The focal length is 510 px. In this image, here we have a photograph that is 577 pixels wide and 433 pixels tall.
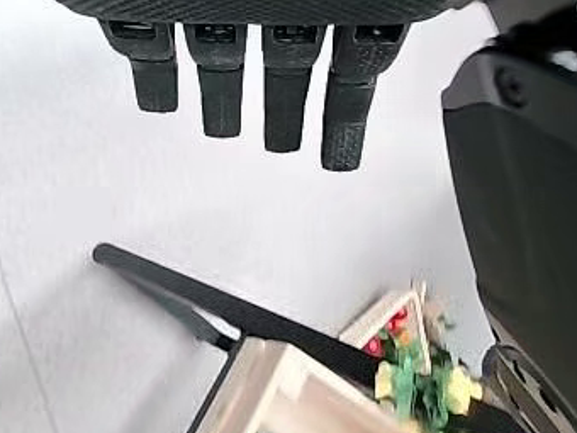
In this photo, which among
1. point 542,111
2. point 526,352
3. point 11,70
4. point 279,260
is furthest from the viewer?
point 279,260

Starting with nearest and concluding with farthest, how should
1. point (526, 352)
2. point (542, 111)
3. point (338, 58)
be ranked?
point (542, 111) < point (526, 352) < point (338, 58)

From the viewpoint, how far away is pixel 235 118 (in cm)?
16.0

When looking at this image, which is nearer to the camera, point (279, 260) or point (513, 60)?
point (513, 60)

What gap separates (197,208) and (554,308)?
0.819 metres

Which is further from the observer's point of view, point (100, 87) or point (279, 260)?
point (279, 260)

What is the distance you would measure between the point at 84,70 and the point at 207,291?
350 millimetres

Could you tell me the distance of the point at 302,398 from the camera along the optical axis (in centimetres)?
49.2

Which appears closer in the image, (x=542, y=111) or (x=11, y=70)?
(x=542, y=111)

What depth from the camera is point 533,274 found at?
0.078 metres

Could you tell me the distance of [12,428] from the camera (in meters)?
0.691

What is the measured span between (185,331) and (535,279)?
880 millimetres

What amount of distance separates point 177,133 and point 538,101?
0.786 m

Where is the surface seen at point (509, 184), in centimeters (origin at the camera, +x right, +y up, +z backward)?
(3.0, 0.5, -7.4)

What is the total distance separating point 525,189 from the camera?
0.072 m

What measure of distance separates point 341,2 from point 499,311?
0.057 meters

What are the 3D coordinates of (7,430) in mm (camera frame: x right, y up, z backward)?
(-380, -287, -687)

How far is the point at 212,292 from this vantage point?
23.12 inches

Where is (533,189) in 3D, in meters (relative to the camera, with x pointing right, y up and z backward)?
(0.032, 0.004, -0.071)

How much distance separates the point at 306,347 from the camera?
0.479 meters

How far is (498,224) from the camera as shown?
80mm

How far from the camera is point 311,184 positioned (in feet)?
3.662

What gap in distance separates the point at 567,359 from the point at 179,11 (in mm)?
79
